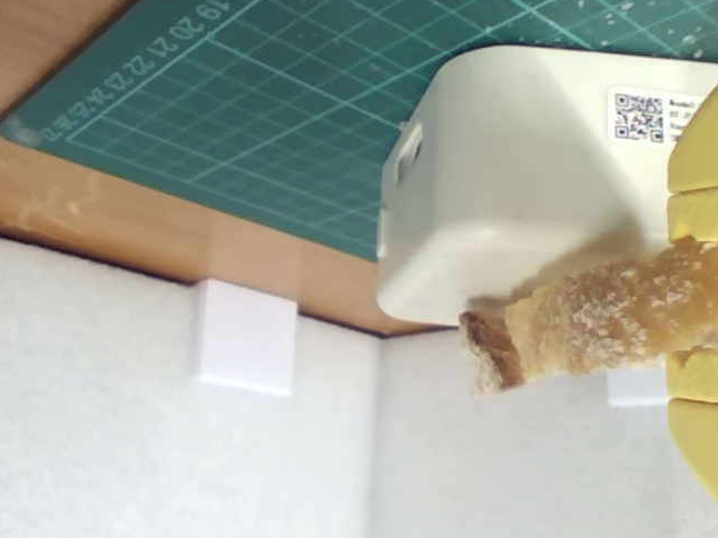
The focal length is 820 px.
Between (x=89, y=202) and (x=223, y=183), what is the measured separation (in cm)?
8.2

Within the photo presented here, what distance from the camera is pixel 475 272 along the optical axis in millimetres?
265

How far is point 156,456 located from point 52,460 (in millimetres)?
67

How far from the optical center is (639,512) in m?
0.461

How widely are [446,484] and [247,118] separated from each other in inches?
13.16

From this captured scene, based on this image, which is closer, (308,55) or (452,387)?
(308,55)

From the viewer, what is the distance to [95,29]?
26.0 cm

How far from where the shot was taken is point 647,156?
0.251m

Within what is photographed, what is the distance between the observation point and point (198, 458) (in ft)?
1.657

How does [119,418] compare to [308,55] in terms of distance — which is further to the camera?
[119,418]

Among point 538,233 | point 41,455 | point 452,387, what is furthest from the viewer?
point 452,387

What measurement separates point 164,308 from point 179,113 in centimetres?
22.6

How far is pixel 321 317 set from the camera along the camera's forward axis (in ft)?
1.946

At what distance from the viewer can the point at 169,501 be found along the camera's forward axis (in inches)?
19.13

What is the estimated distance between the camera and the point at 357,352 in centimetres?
61.6

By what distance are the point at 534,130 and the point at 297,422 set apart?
360 mm

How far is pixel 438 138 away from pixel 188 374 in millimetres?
302

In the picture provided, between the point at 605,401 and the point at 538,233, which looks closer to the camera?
the point at 538,233

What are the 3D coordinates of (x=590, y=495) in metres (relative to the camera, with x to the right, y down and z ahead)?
(0.127, 0.127, 0.483)

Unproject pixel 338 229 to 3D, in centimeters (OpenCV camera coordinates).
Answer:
(-1.0, -2.0, 41.6)

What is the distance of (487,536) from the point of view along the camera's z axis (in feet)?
1.720

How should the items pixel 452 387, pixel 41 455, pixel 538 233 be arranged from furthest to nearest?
pixel 452 387, pixel 41 455, pixel 538 233

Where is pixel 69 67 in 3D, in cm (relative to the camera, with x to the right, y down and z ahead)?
(-10.0, -7.1, 27.8)
